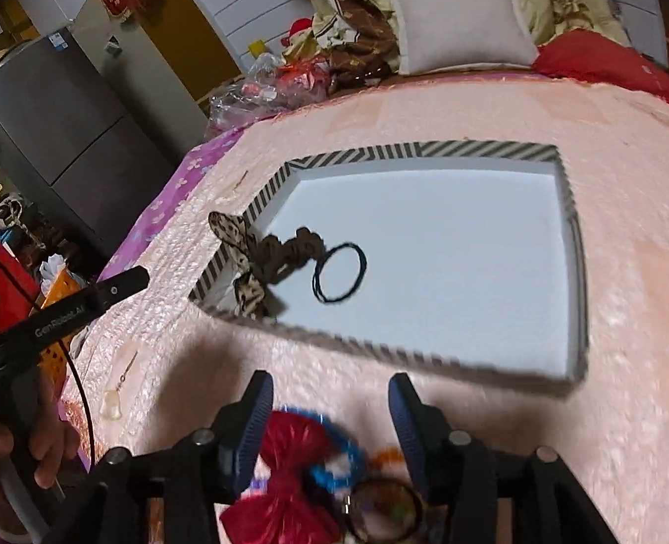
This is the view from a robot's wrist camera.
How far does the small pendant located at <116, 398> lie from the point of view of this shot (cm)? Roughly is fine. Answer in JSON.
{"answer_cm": 29}
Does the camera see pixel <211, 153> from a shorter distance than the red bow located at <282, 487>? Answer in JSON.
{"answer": false}
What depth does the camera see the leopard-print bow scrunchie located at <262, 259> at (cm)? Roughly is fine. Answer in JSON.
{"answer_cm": 29}
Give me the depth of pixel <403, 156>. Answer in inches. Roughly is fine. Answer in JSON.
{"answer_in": 12}
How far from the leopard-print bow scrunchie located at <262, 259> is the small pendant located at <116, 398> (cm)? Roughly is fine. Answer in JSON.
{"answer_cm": 27}
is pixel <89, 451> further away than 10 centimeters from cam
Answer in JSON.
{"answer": true}
